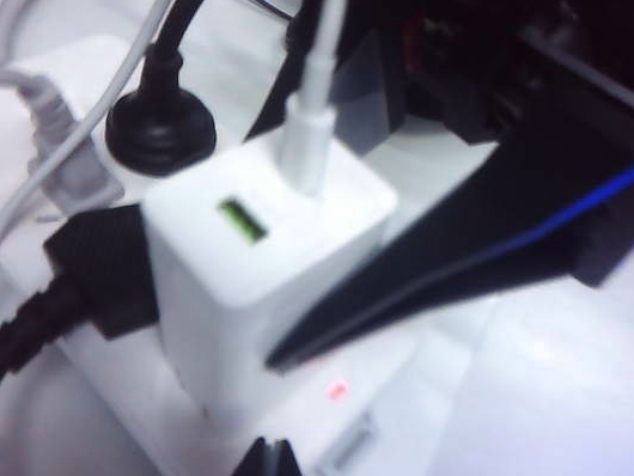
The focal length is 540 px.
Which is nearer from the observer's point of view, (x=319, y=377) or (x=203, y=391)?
(x=203, y=391)

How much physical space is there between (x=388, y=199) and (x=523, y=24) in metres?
0.047

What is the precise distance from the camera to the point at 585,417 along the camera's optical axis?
0.669 feet

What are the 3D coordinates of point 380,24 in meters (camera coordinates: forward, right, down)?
(0.130, 0.015, -0.051)

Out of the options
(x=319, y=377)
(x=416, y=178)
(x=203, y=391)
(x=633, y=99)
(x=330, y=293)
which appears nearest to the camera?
(x=633, y=99)

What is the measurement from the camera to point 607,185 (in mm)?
95

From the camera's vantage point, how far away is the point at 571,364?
0.216 meters

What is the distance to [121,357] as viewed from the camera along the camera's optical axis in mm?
160

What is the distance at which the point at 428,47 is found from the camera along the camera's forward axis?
0.466ft

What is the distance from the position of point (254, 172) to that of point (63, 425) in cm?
11.9

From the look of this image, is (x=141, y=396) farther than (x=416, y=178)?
No

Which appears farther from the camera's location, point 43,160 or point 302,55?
point 43,160

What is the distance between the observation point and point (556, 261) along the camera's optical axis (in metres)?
0.137

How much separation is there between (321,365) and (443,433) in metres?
0.059

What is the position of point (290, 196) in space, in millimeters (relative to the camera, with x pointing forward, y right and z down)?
(108, -5, -8)

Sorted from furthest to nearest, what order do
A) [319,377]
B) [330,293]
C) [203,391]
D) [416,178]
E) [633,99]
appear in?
[416,178] > [319,377] > [203,391] > [330,293] > [633,99]

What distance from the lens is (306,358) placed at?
128 millimetres

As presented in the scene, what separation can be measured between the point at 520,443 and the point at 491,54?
0.139 meters

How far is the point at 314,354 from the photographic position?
128mm

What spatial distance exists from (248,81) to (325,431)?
0.624 feet

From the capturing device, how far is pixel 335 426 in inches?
6.18

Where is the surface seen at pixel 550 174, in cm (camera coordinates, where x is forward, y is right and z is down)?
(10.1, 4.4, -1.2)

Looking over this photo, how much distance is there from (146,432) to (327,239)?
3.39 inches
